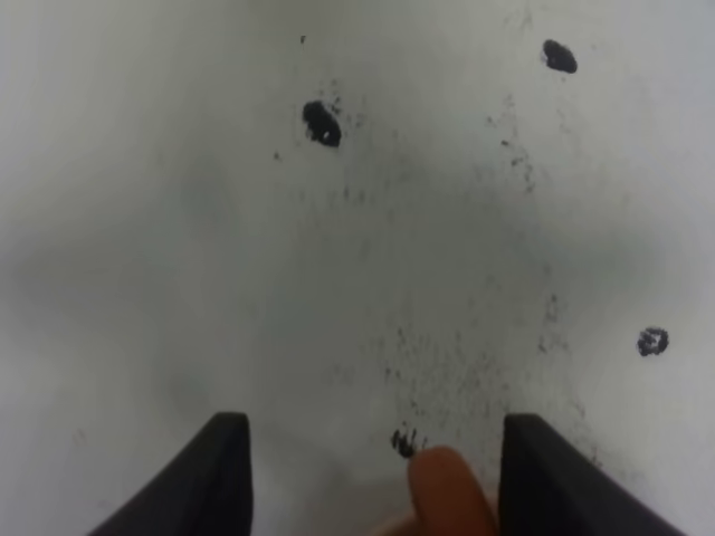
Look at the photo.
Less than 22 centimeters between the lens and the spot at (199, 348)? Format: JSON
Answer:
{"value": true}
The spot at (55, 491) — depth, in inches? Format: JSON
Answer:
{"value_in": 5.8}
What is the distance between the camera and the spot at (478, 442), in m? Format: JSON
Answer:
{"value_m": 0.154}
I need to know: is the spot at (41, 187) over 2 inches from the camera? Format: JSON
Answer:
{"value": true}
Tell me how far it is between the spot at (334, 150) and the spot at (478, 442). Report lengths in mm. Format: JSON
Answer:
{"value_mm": 74}
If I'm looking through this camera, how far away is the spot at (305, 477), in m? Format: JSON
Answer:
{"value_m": 0.151}
